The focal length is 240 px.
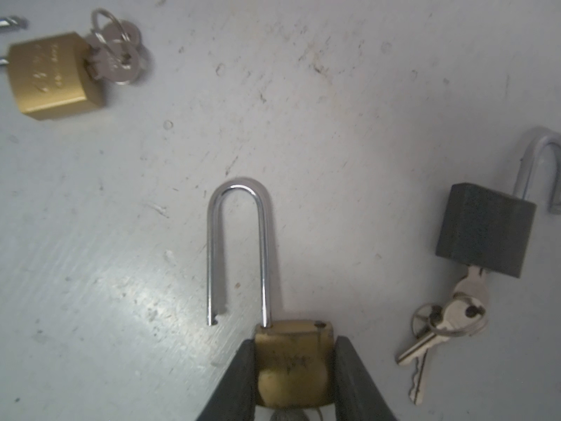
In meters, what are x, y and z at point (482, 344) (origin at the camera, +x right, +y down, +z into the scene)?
(0.087, 0.054, 0.095)

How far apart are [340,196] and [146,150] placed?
0.083m

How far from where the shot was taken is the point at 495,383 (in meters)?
0.094

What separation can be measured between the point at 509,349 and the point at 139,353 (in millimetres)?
157

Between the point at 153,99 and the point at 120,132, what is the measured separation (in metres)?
0.019

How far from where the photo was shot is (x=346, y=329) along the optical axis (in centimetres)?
9.5

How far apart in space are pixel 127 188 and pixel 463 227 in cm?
13.5

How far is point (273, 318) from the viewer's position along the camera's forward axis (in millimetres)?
94

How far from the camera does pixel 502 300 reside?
9.6 cm

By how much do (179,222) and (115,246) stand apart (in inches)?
1.08

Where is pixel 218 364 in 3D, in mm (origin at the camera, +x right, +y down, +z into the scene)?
(-25, 60, 94)

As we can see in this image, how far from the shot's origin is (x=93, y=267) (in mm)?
96

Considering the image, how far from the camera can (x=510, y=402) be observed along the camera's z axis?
9.3cm

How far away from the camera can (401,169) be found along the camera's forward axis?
0.100 metres

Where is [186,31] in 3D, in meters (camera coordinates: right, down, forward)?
(-0.039, -0.070, 0.102)

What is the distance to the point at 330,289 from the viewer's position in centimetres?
9.6

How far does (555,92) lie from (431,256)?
89 millimetres

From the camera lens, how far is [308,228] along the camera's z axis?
0.320 feet
